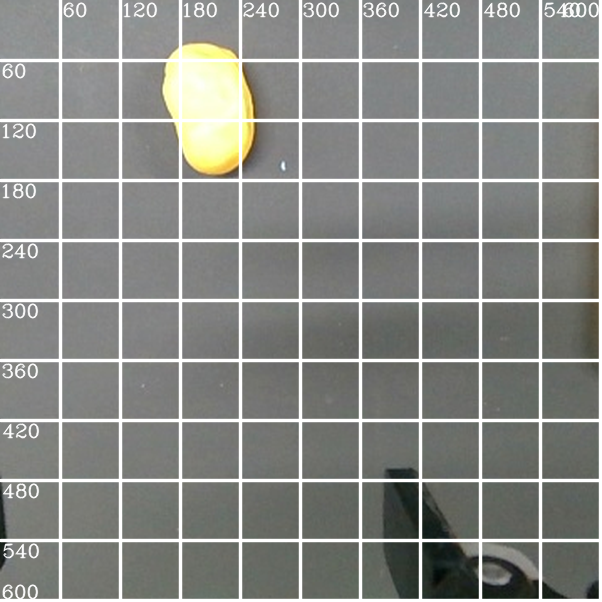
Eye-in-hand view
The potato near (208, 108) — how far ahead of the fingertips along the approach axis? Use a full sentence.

Projected onto the approach axis, the distance from the fingertips to the potato near (208, 108) comes to 31.2 centimeters.

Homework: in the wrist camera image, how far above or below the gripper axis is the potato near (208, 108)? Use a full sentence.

The up/down move of the end effector in its own frame that lines it up with the potato near (208, 108) is 14.9 centimeters up.

